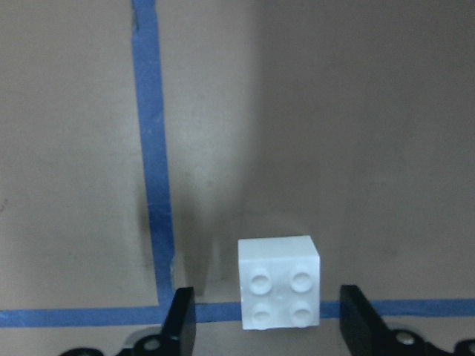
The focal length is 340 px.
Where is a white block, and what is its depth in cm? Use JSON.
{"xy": [279, 267], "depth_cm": 13.3}
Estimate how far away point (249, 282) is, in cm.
13.3
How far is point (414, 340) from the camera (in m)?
0.105
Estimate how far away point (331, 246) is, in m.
0.154
